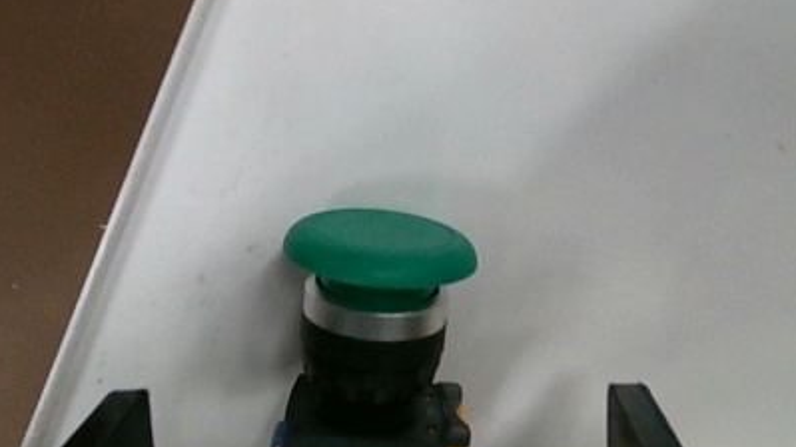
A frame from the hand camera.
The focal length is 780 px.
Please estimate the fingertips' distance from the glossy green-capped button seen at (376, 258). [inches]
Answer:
1.5
